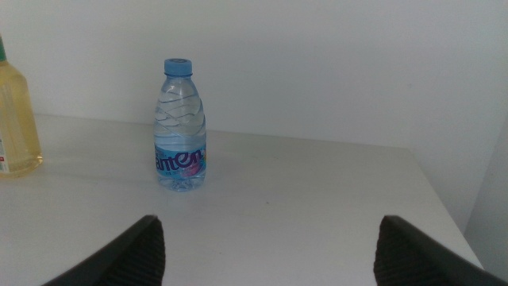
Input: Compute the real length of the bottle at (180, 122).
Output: 17.1 cm
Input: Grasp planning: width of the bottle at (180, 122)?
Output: 6.4 cm
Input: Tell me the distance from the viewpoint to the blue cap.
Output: 42.8 cm
